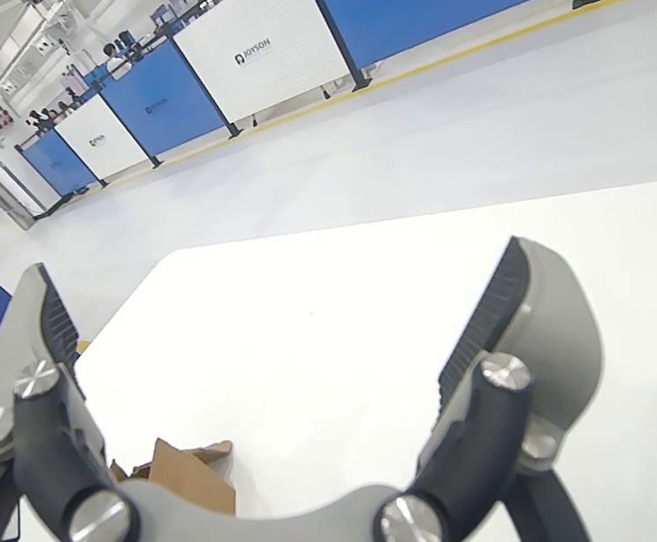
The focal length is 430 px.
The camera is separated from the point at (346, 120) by 310.9 centimeters.
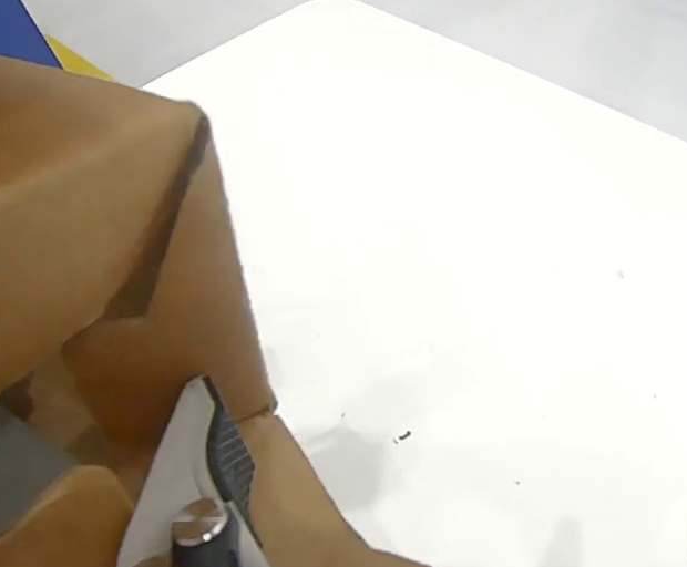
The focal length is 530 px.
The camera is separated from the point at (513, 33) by 197.4 centimeters.
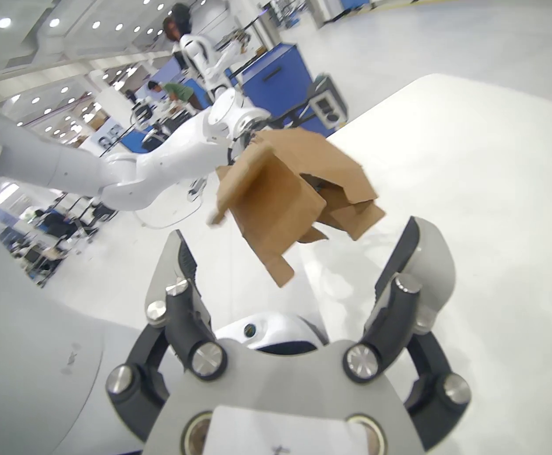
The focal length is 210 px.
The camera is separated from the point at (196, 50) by 182.3 centimeters.
